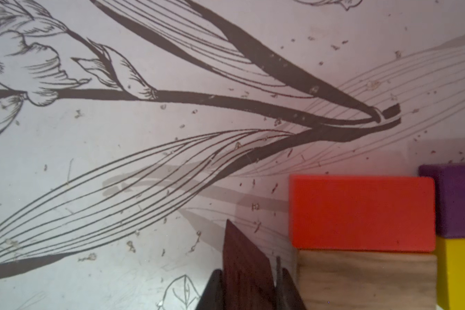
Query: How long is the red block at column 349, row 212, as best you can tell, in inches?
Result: 2.4
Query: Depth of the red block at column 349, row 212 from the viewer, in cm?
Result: 10.1
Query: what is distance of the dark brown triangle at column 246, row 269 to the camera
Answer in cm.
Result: 8.7
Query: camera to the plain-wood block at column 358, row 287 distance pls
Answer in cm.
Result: 10.1
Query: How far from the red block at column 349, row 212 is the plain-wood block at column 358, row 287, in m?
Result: 0.031
